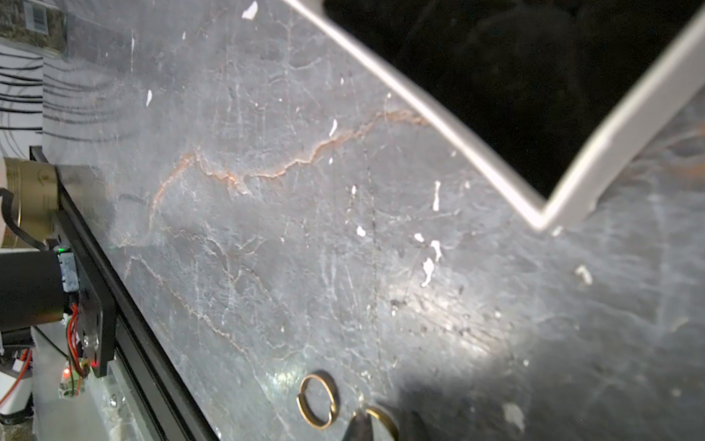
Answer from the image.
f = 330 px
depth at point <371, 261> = 103 mm
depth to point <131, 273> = 261 mm
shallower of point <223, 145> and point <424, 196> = point <424, 196>
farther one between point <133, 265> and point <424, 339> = point <133, 265>
